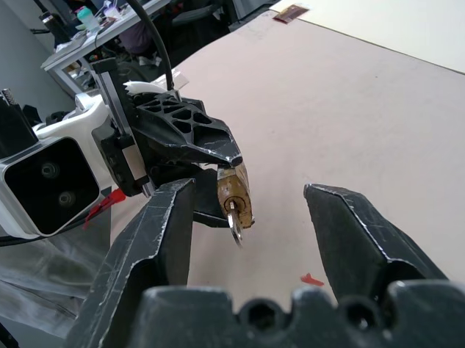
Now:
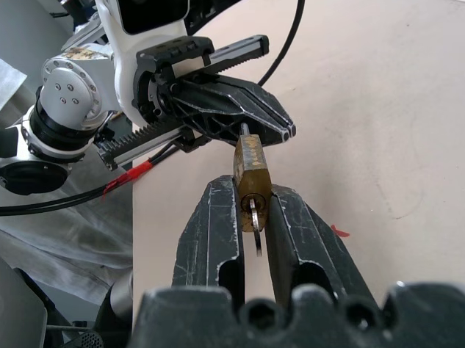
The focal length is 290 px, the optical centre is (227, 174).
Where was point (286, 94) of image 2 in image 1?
[264, 136]
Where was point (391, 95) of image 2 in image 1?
[361, 144]
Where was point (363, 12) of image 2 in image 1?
[336, 61]
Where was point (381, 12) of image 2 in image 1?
[352, 62]
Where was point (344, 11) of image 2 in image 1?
[319, 58]
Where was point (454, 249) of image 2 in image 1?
hidden
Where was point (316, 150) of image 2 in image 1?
[292, 195]
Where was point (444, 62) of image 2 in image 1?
[408, 116]
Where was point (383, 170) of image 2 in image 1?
hidden
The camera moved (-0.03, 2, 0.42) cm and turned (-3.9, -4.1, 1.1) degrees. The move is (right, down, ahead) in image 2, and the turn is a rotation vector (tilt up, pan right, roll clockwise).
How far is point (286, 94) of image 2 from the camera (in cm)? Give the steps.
Same point in image 1: (264, 136)
Lens distortion: small
With the camera's turn undone = (264, 136) rotated by (3.9, 4.1, -1.1) degrees = (285, 114)
Parallax in y = 114 - 94 = 20 px
Pixels from centre = 114 - 174 = -60 px
Depth = (focal length * move down - pixels from centre * move ahead) / parallax = (290 * 2 - (-60) * 0.42) / 20 = (580 - (-25.2)) / 20 = 605.2 / 20 = 30.3 cm
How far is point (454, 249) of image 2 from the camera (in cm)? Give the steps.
Same point in image 1: hidden, so can't triangulate
Depth ~ 15.3 cm
